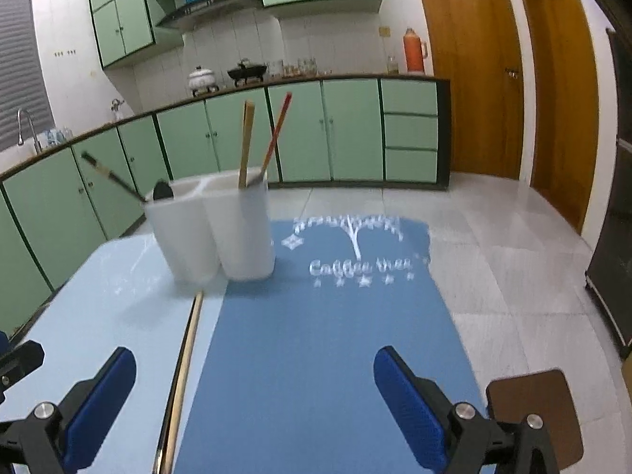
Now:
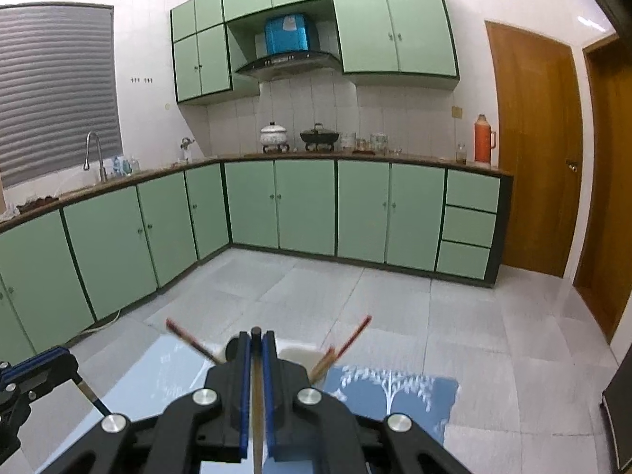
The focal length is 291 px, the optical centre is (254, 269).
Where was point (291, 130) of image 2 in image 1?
[218, 71]
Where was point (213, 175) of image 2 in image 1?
[147, 126]
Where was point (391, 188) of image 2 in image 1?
[325, 105]
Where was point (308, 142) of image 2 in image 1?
[236, 79]
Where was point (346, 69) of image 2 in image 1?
[266, 3]
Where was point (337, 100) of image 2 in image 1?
[261, 37]
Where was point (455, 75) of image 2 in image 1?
out of view
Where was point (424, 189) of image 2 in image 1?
[359, 101]
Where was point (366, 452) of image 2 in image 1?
on the gripper
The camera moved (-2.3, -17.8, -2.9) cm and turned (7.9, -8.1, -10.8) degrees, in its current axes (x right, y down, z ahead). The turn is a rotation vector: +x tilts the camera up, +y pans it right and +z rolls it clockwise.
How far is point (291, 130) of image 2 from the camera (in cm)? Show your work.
Same point in image 1: (218, 71)
Lens distortion: too large to triangulate
Estimated depth: about 233.7 cm
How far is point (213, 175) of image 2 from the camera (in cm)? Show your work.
Same point in image 1: (147, 126)
Lens distortion: too large to triangulate
Estimated depth: about 218.8 cm
